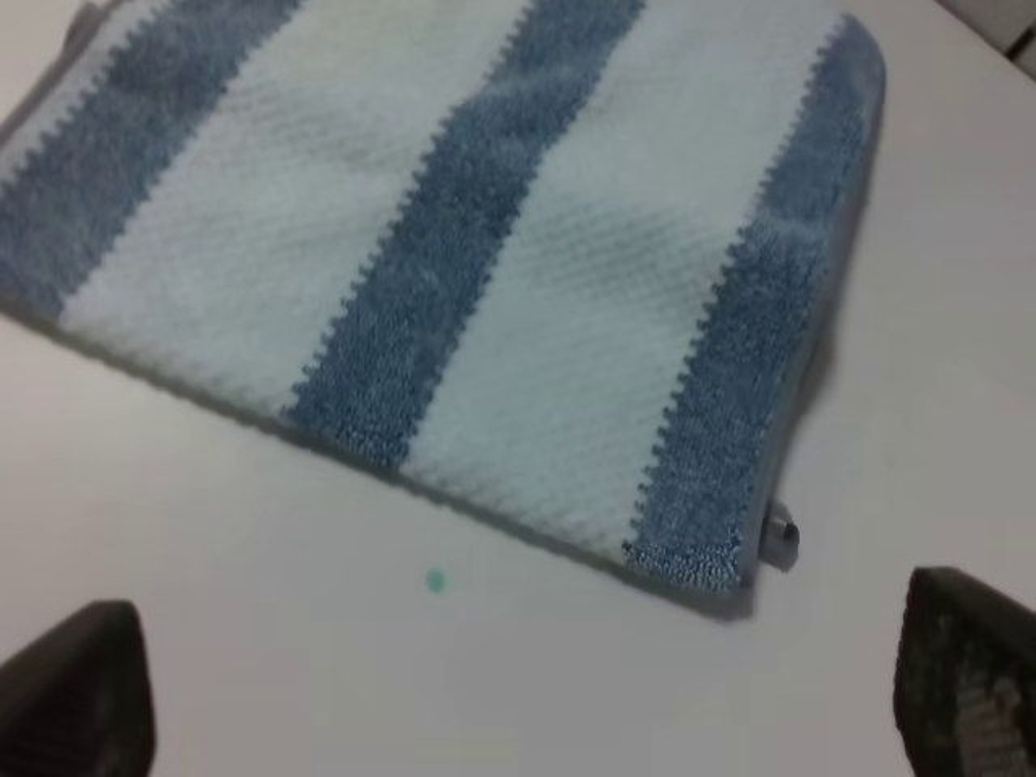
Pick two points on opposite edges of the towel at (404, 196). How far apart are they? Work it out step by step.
Physical size: about 33.2 cm
Opposite edges: (40, 91), (822, 318)
Apparent size = sqrt((822 - 40)^2 + (318 - 91)^2) = 814 px
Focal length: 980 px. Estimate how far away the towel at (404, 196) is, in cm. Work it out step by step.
Distance from the camera = focal length * physical size / apparent size = 980 * 33.2 / 814 = 40.0 cm
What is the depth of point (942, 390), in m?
0.445
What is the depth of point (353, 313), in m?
0.393
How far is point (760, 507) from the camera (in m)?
0.386
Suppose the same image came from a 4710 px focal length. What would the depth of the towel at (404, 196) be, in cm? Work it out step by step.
Distance from the camera = focal length * physical size / apparent size = 4710 * 33.2 / 814 = 192.1 cm
